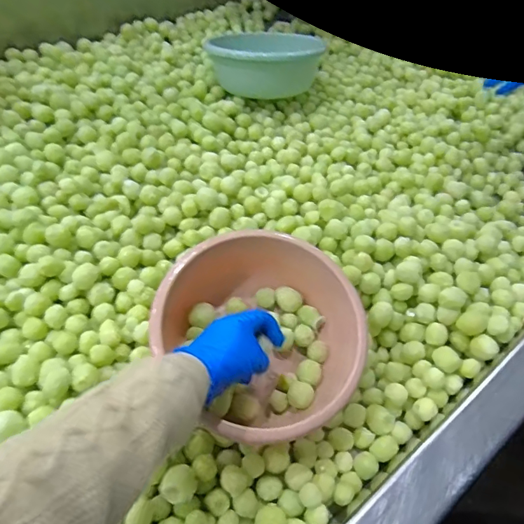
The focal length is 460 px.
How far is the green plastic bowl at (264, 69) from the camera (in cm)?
94.5
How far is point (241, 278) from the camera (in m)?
0.480
